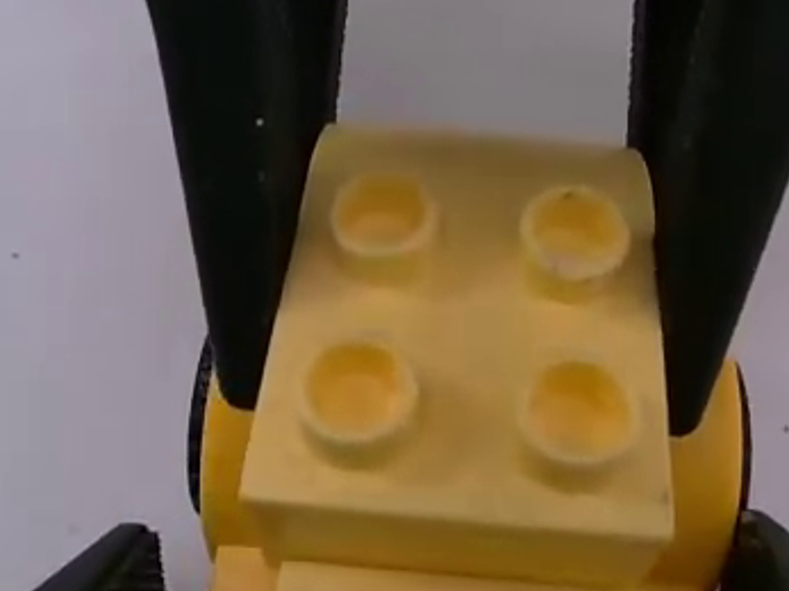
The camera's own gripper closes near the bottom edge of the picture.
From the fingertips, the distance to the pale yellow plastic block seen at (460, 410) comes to 3.3 cm.
